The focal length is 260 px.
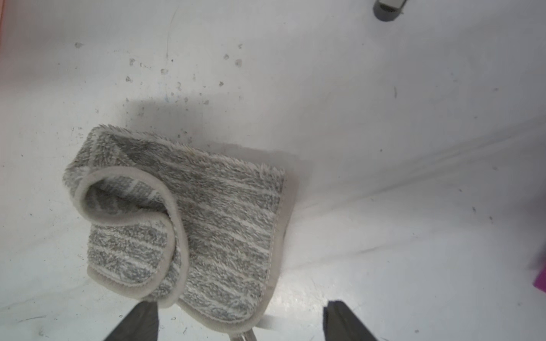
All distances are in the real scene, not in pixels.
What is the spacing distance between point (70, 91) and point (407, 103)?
260 millimetres

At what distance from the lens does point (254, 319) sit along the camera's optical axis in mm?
172

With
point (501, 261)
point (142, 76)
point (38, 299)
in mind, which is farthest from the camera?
point (38, 299)

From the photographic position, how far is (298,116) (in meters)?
0.175

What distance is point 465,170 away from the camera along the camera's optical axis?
164 millimetres

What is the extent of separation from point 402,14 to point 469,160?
0.089 m

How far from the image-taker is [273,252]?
0.177 metres

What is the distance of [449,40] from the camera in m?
0.162

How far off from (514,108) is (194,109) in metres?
0.193

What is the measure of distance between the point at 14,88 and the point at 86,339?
225mm

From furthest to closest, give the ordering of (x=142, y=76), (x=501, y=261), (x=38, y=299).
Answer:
(x=38, y=299), (x=142, y=76), (x=501, y=261)

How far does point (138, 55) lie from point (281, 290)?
198mm

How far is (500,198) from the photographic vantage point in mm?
162

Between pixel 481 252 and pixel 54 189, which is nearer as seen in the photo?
pixel 481 252

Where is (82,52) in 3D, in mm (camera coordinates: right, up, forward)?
(-162, 94, 199)

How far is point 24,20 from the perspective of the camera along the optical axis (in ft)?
0.682

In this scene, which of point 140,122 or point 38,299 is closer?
point 140,122

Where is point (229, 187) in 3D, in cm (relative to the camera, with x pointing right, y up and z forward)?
(-3.2, -1.1, 17.8)

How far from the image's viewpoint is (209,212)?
0.180 metres

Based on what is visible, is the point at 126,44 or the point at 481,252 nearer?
the point at 481,252

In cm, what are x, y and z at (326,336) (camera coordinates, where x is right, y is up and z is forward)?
(1.9, -5.7, 9.8)

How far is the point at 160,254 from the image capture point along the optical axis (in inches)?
6.55

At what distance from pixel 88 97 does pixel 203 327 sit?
0.649 ft
